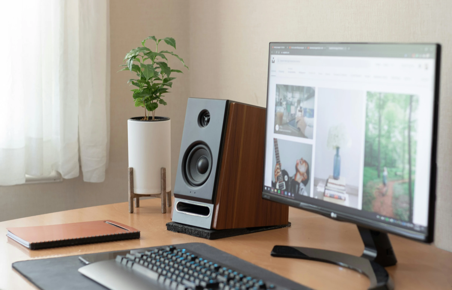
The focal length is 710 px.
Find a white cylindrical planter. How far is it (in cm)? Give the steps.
Location: (149, 153)
Edges: (149, 120), (149, 193)
Apparent span = 193 - 120 = 73 px
Physical span: about 14.8 cm
Depth = focal length * physical span / apparent span = 710 * 14.8 / 73 = 143.9 cm
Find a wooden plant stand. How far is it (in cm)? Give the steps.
Location: (160, 195)
Edges: (128, 192), (170, 191)
Apparent span = sqrt((170 - 128)^2 + (192 - 191)^2) = 42 px
Physical span: about 8.5 cm
Depth = focal length * physical span / apparent span = 710 * 8.5 / 42 = 143.7 cm
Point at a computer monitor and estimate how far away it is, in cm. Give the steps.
Location: (354, 133)
Edges: (311, 44), (408, 237)
Apparent span = sqrt((408 - 311)^2 + (237 - 44)^2) = 216 px
Physical span: about 33.1 cm
Depth = focal length * physical span / apparent span = 710 * 33.1 / 216 = 108.8 cm
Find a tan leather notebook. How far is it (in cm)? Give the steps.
Location: (71, 233)
Edges: (8, 236), (139, 231)
Apparent span = sqrt((139 - 8)^2 + (236 - 231)^2) = 131 px
Physical span: about 23.2 cm
Depth = focal length * physical span / apparent span = 710 * 23.2 / 131 = 125.7 cm
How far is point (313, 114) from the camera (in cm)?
114.2
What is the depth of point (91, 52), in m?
1.816
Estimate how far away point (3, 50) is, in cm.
170.1
